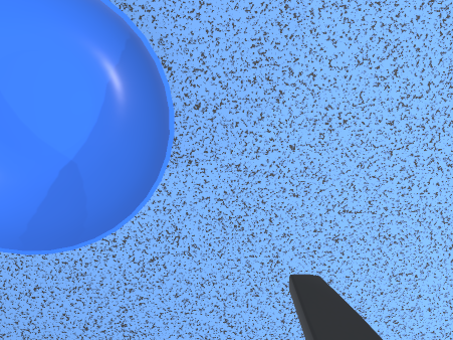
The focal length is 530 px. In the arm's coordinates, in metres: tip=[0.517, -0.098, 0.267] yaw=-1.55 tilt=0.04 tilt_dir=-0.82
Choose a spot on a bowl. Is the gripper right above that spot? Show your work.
Bowl: pixel (18, 110)
Where the gripper would land: (141, 67)
Error right in the image ≈ -0.088 m
Error up in the image ≈ -0.034 m
Image right, in the arm's axes = (cos(yaw), sin(yaw)) = (cos(-1.55), sin(-1.55)) = (0.021, -1.000)
Image up, in the arm's axes = (-sin(yaw), cos(yaw)) = (1.000, 0.021)
Move = error right × image right + error up × image up = -0.088 × (0.021, -1.000) + (-0.034) × (1.000, 0.021) = (-0.036, 0.087) m
Goal = tip + move = (0.517, -0.098) + (-0.036, 0.087) = (0.481, -0.011) m
Length of the move = √((-0.036)² + 0.087²) = 0.094 m
Lined up (within 0.02 m)? 0.094 ≥ 0.02, so no
